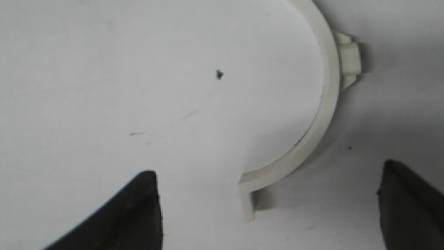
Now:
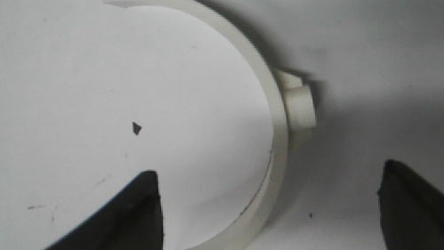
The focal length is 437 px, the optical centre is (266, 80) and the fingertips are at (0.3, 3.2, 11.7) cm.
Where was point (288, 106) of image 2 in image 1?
[341, 56]
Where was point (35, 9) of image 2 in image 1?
out of view
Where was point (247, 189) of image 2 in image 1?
[302, 125]
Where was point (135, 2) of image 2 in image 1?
out of view
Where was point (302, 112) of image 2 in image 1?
[351, 61]
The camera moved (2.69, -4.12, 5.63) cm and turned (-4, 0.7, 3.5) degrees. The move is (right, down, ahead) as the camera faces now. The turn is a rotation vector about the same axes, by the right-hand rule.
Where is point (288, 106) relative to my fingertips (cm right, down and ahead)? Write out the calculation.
In image 1: (341, 56)
Lens distortion: small
With the camera's turn undone = (341, 56) rotated by (4, -0.7, -3.5) degrees = (333, 21)
Parallax in y = 21 - 106 = -85 px
Pixels from centre = 21 - 80 = -59 px
Depth = (focal length * move down - pixels from centre * move ahead) / parallax = (437 * (-4.12) - (-59) * 5.63) / (-85) = (-1800.44 - (-332.17)) / (-85) = -1468.27 / (-85) = 17.3 cm
Right of the camera = (x - centre x) * depth / focal length = (288 - 266) * 17.3 / 437 = 0.9 cm
Down from the camera = (y - centre y) * depth / focal length = (106 - 80) * 17.3 / 437 = 1.0 cm
Offset = (right, down, depth) - fingertips = (0.9, 1.0, 17.3) - (0.3, 3.2, 11.7) = (0.6, -2.2, 5.6) cm
Would closing now pinch that exact spot? no
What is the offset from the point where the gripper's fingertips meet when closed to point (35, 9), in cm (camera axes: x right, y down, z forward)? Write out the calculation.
In image 1: out of view, so can't triangulate
Estimated depth ≈ 19.3 cm
Right of the camera = (x - centre x) * depth / focal length = (35 - 266) * 19.3 / 437 = -10.2 cm
Down from the camera = (y - centre y) * depth / focal length = (9 - 80) * 19.3 / 437 = -3.1 cm
Offset = (right, down, depth) - fingertips = (-10.2, -3.1, 19.3) - (0.3, 3.2, 11.7) = (-10.5, -6.3, 7.6) cm
Would closing now pinch that exact spot? no
